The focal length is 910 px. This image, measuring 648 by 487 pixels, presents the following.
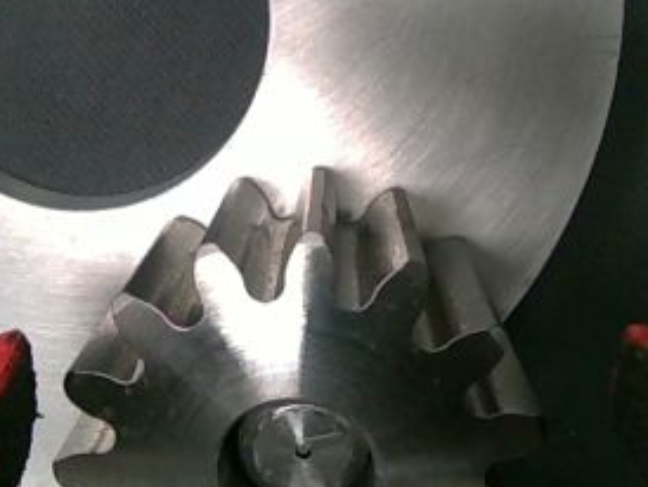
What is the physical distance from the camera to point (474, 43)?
0.371 ft

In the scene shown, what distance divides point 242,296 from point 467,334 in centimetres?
2.3

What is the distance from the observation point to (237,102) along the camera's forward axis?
0.393 ft

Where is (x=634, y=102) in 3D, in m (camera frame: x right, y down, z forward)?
(0.041, -0.019, 0.122)

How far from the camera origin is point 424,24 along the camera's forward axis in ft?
0.368

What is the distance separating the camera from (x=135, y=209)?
12.0cm

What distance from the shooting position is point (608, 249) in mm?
127

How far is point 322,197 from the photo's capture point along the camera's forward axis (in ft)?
0.349

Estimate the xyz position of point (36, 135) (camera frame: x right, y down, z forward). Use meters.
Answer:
(-0.040, -0.015, 0.122)

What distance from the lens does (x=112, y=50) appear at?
119mm

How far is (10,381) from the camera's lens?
0.269 ft

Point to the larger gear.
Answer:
(299, 450)

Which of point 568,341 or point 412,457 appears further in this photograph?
point 568,341

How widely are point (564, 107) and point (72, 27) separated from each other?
6.5 centimetres

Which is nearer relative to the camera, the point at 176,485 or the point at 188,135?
the point at 176,485

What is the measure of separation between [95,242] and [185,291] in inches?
0.99

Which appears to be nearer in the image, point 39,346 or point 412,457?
point 412,457

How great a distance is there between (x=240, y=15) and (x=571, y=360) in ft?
0.216
